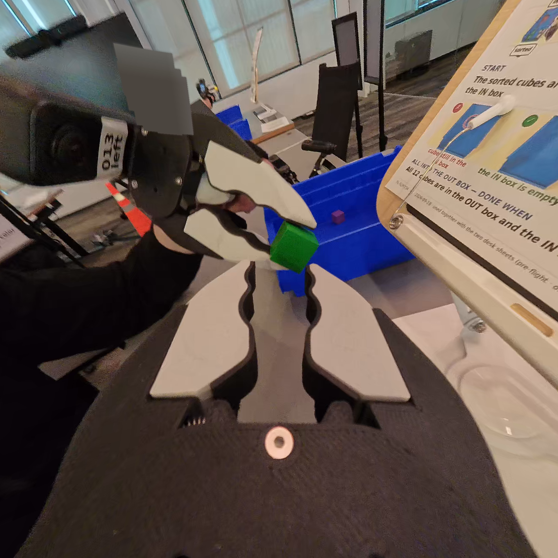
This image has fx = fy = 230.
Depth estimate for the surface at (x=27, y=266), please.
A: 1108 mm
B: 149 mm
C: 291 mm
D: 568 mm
A
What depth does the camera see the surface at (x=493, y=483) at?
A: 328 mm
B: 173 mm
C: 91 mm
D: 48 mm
D
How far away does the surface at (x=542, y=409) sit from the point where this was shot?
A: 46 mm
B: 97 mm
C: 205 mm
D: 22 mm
C
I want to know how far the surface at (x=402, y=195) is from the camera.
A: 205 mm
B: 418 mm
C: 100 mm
A
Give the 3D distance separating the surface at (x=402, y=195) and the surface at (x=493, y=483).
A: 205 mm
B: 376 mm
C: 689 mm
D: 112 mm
A
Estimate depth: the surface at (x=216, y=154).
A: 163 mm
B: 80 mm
A
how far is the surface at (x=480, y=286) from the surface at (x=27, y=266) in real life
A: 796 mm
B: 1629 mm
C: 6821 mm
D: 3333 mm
B
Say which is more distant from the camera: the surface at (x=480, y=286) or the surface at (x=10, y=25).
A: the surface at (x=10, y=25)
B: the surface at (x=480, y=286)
A
